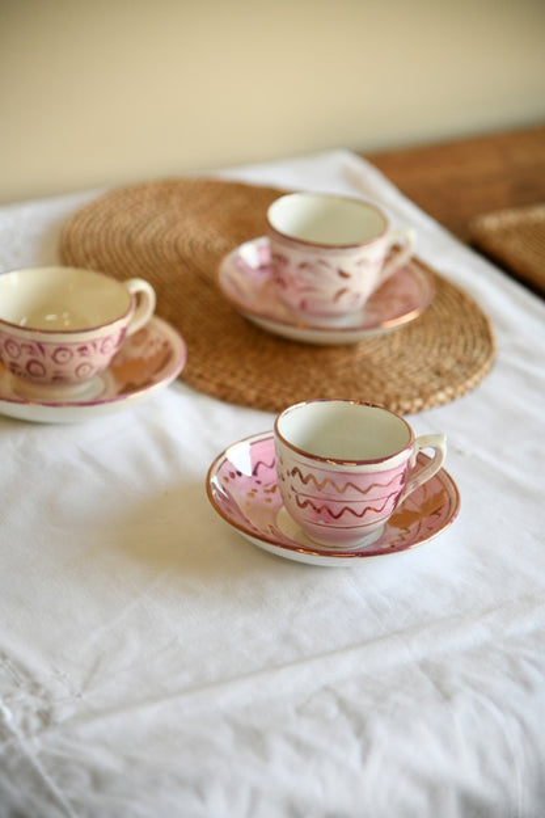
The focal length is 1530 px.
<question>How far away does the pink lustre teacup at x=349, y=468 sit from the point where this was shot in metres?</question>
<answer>It's 0.809 meters away.</answer>
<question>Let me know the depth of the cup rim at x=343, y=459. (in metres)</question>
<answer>Around 0.847 meters.</answer>
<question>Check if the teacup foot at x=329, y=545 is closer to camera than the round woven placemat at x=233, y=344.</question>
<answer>yes</answer>
